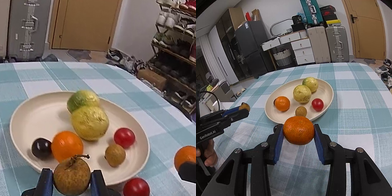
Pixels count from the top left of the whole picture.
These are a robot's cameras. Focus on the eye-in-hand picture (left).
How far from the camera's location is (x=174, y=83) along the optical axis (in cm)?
171.7

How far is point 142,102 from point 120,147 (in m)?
0.232

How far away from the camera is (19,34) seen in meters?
1.483

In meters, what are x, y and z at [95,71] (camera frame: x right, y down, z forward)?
(-0.007, -0.079, 0.549)

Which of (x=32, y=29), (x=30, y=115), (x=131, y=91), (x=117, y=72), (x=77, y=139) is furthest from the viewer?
(x=32, y=29)

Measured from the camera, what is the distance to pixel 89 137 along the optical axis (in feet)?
0.825

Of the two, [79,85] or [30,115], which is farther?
[79,85]

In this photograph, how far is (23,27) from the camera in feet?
4.826

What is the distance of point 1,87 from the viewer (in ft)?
1.143

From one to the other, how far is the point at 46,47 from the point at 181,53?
1.540 m

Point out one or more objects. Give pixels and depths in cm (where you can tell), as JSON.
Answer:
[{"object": "cream plate", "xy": [27, 120], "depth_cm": 26.5}, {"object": "shoe rack", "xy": [187, 40], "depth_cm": 162.0}, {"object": "small brown longan", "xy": [115, 154], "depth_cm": 22.8}, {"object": "red tomato", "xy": [124, 138], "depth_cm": 26.6}, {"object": "dark plum", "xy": [41, 148], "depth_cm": 20.8}, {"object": "stem", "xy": [76, 156]}]

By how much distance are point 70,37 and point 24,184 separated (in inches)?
92.05

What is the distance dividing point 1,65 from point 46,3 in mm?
1271

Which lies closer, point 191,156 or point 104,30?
point 191,156

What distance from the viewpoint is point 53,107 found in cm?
31.5

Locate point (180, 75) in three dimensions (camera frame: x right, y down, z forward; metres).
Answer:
(0.762, -0.223, 1.640)

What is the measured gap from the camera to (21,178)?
0.616ft

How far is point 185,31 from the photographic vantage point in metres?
1.458
